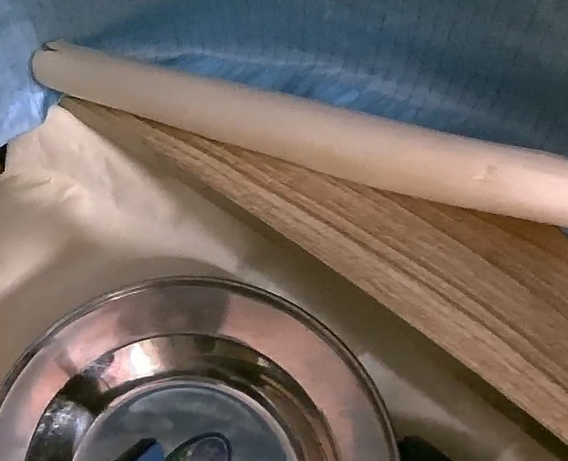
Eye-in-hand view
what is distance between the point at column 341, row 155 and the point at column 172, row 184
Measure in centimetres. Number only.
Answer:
10.3
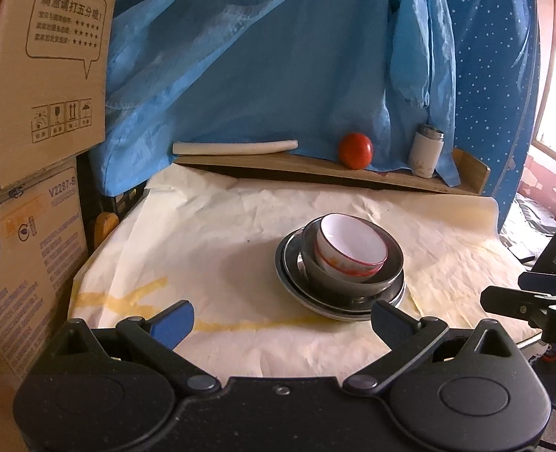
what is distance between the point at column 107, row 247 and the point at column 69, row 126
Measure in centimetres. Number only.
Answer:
15.9
